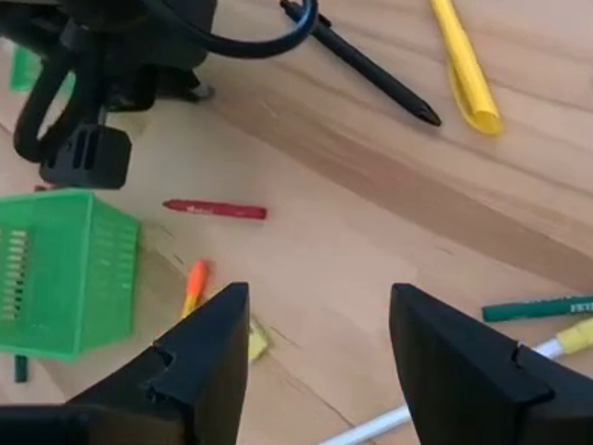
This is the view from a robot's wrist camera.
How far back from the lens is pixel (372, 233)?
[A] 28.6 cm
[B] 66.5 cm
[C] 43.6 cm
[D] 18.7 cm
A
Please compare pixel (201, 442) and pixel (239, 212) and say which is nearer to the camera.
[A] pixel (239, 212)
[B] pixel (201, 442)
B
What distance is there between pixel (239, 117) and pixel (372, 233)?
[A] 13.0 cm
[B] 26.6 cm
[C] 9.1 cm
[D] 18.6 cm
A
For pixel (239, 117) and pixel (436, 286), which is farther from the camera?
[A] pixel (436, 286)
[B] pixel (239, 117)
B
Compare pixel (162, 32) with pixel (381, 129): which one is closer to the camera?
[A] pixel (381, 129)
[B] pixel (162, 32)
B
